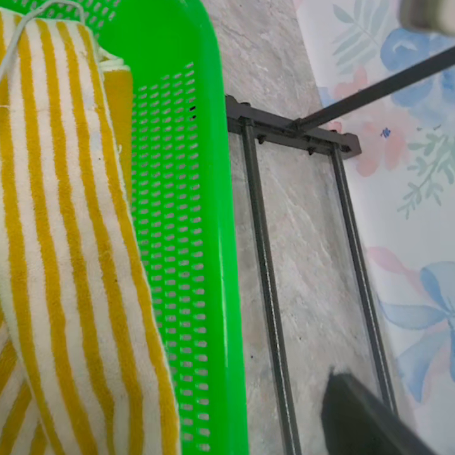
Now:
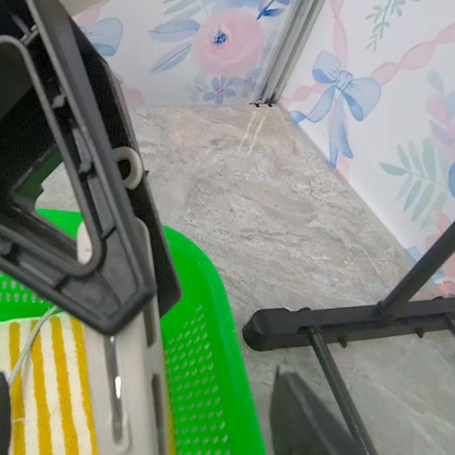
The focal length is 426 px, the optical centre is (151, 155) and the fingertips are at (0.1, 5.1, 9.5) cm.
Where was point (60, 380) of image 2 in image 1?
[50, 84]
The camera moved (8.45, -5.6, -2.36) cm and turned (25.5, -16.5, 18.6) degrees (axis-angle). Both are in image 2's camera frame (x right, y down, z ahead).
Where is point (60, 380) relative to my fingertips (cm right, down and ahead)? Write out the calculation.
Match in image 1: (50, 84)
Lens distortion: small
Without the rotation = (50, 84) rotated by (-25.5, 16.5, -18.6) degrees = (187, 291)
Shift in x = 187 - 60 = 127 px
Pixels from centre = 187 - 151 = 36 px
Depth = (focal length * move right - pixels from centre * move ahead) / shift = (426 * 8.45 - 36 * (-2.36)) / 127 = (3599.7 - (-84.96)) / 127 = 3684.66 / 127 = 29.0 cm
Right of the camera: about -6.2 cm
Down from the camera: about 14.3 cm
From the fingertips = (right, down, depth) - fingertips = (-6.2, 14.3, 29.0) - (0.1, 5.1, 9.5) = (-6.3, 9.2, 19.5) cm
Between the fingers? no
